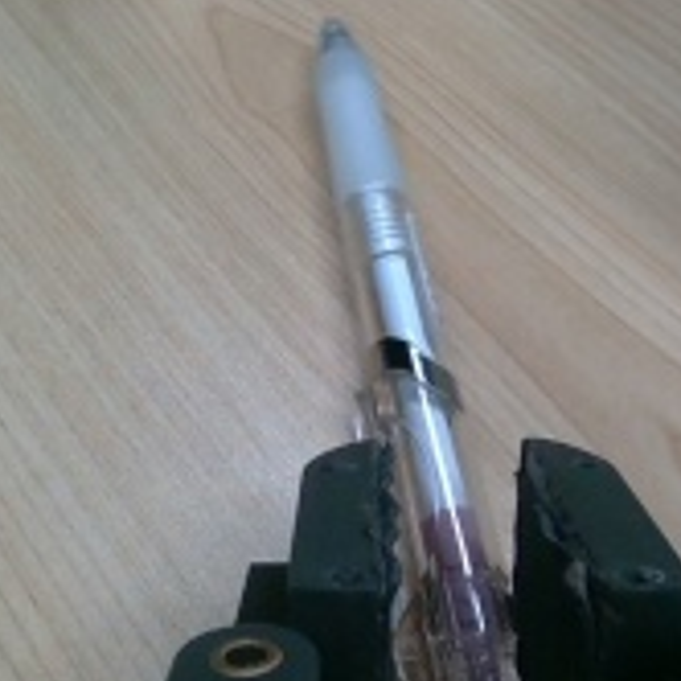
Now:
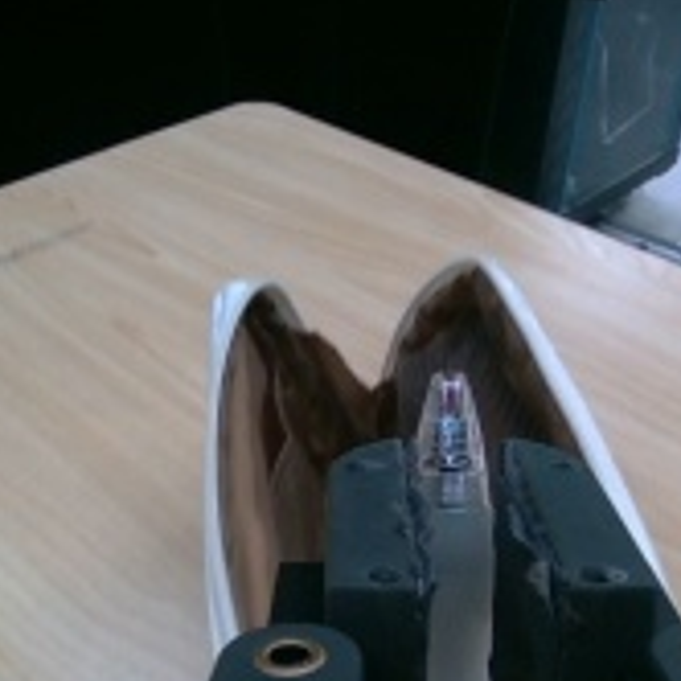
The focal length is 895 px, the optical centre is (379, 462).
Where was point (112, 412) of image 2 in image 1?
out of view
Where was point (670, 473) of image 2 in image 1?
out of view
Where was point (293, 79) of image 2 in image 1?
out of view
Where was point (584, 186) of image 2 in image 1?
out of view
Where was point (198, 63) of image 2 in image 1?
out of view
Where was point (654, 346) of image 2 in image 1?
out of view
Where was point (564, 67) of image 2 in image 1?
out of view
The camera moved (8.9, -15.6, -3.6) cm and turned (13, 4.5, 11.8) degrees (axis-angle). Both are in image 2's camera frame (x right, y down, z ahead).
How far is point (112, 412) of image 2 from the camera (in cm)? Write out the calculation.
Same point in image 1: out of view, so can't triangulate
Estimated depth: about 38.0 cm
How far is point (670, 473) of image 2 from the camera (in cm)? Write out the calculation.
Same point in image 1: out of view, so can't triangulate
Estimated depth: about 36.6 cm
